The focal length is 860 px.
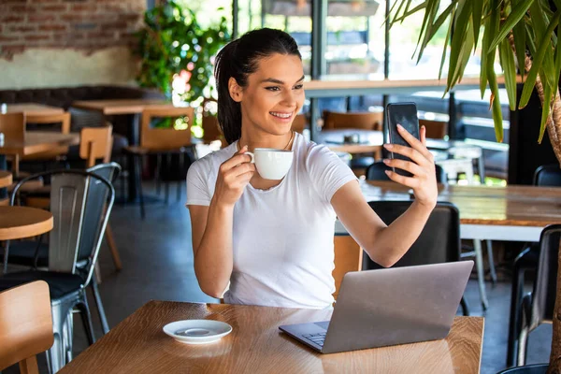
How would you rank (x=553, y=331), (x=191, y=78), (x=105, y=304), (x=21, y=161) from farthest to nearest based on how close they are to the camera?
(x=191, y=78)
(x=21, y=161)
(x=105, y=304)
(x=553, y=331)

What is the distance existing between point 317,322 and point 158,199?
20.0 ft

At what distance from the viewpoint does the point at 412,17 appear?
26.3ft

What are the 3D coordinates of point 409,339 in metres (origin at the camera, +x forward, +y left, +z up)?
(1.68, -0.25, -0.30)

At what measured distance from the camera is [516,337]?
318cm

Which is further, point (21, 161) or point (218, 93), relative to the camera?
point (21, 161)

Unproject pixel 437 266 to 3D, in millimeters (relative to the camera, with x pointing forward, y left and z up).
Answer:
(1613, -293, -148)

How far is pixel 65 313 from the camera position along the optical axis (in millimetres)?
3102

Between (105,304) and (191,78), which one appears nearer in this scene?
(105,304)

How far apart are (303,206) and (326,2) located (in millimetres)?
3543

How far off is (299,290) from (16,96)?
716 cm

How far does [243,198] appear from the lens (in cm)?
218

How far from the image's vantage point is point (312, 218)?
7.09 ft

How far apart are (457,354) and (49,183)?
5.39 meters

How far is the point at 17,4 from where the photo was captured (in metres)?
8.78

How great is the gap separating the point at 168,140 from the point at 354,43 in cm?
210

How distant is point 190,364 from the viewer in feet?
5.17

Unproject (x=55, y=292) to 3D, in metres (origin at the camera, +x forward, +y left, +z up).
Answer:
(3.10, 0.81, -0.38)

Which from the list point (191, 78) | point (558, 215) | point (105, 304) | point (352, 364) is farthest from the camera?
point (191, 78)

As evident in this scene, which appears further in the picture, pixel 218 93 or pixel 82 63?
pixel 82 63

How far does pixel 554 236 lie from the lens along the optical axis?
2.82 m

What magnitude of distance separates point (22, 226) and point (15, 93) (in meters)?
6.02

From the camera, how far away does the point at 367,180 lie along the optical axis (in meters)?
4.02
